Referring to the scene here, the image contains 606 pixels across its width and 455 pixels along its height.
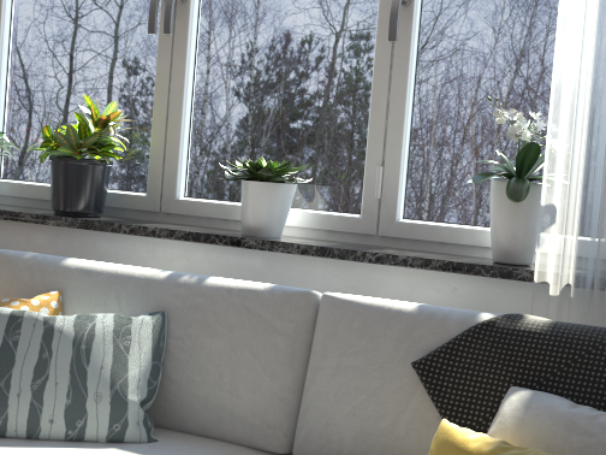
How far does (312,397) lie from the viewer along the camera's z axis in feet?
8.43

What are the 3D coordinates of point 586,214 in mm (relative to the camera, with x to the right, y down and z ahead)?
(695, -31, 2576)

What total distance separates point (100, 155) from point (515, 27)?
4.44ft

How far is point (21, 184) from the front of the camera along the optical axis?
3.73 m

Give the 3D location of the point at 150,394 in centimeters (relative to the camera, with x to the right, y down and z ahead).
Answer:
(-37, 40, 262)

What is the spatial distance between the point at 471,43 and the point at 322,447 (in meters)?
1.25

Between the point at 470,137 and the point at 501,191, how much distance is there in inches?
12.2

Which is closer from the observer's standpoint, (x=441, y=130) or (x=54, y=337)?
(x=54, y=337)

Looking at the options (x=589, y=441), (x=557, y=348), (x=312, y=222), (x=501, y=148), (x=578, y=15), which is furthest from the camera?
(x=312, y=222)

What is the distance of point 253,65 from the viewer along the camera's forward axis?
337 cm

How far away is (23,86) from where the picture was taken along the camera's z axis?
12.4ft

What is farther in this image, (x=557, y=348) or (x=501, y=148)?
(x=501, y=148)

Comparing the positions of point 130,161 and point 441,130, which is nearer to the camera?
point 441,130

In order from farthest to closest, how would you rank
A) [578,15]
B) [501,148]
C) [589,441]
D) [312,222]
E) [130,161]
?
[130,161], [312,222], [501,148], [578,15], [589,441]

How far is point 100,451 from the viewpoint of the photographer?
2.45 meters

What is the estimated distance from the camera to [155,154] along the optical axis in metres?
3.49

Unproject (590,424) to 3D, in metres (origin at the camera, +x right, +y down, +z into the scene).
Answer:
(0.58, 0.39, 2.10)

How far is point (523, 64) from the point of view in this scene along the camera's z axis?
298cm

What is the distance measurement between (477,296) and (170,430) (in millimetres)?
862

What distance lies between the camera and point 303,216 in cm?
325

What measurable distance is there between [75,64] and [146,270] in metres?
1.08

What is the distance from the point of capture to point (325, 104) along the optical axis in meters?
3.26

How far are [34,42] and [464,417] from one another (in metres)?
2.16
